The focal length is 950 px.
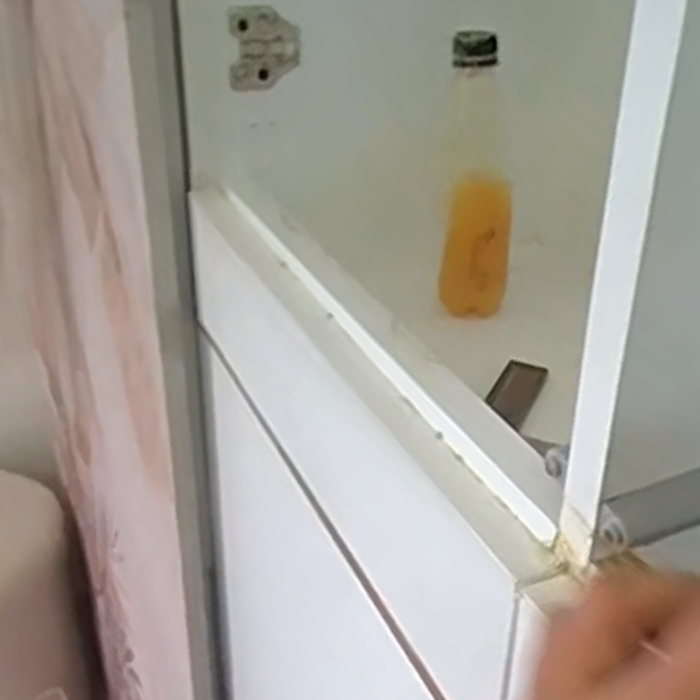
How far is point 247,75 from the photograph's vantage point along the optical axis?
63.5 centimetres

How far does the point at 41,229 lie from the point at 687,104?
1.144 meters

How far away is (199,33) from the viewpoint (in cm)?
63.8

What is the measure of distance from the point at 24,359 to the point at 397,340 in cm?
116.3

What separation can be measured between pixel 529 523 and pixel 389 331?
151mm

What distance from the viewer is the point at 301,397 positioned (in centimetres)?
78.9

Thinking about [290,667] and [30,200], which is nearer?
[290,667]

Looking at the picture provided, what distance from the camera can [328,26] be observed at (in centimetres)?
63.3

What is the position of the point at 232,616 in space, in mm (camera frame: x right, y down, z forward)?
(-110, 248, 885)

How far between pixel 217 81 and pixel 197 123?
33 millimetres

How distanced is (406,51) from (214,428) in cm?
34.0

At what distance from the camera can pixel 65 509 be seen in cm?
170.0

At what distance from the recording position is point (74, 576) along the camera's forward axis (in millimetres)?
1658

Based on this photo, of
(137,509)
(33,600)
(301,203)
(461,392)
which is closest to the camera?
(461,392)

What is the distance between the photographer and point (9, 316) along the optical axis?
1369 mm

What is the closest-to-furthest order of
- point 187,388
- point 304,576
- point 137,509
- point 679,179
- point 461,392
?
point 679,179 < point 461,392 < point 187,388 < point 304,576 < point 137,509

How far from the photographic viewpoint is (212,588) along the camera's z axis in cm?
86.6

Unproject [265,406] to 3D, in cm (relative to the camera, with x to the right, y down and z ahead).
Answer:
(-7.0, 4.6, 78.2)

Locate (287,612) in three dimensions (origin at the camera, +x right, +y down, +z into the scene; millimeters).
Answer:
(-58, 245, 886)

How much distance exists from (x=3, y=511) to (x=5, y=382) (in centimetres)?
28.6

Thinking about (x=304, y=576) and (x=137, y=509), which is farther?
(x=137, y=509)

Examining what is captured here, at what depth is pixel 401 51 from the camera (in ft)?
2.057

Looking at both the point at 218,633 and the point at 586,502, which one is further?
the point at 218,633
